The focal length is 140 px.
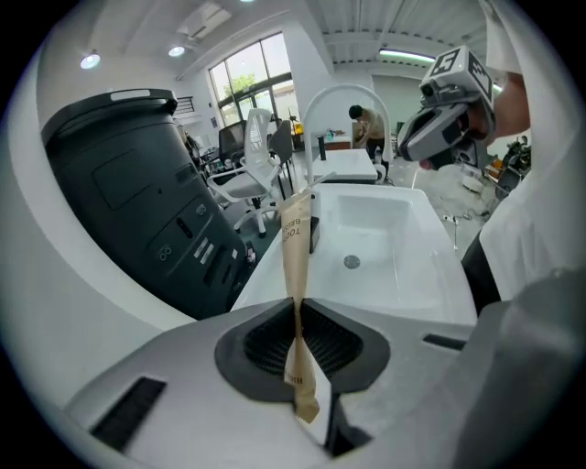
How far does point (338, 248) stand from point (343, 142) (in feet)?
6.686

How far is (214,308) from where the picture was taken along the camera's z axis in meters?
0.499

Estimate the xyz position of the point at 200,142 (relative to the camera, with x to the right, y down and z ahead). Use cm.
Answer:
(-410.0, -386.2, 460.9)

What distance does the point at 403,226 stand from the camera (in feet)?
1.426

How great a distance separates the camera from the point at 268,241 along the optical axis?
108.7 centimetres

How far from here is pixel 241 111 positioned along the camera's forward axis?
404.9 centimetres

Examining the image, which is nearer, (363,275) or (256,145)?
(363,275)

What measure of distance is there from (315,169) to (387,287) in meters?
0.763

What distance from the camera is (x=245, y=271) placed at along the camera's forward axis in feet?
2.596

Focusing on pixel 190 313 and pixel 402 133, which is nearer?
pixel 402 133

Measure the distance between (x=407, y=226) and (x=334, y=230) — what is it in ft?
0.897

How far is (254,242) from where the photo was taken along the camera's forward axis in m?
1.108

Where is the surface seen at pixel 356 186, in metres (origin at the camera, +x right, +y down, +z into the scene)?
(0.250, -0.190, 0.528)

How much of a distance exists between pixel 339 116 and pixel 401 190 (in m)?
4.814

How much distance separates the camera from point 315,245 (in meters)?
0.343

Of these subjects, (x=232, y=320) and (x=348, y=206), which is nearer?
(x=232, y=320)

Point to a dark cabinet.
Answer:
[118, 184]

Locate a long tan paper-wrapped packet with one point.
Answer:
[296,240]

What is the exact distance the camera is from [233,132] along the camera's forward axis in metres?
1.426
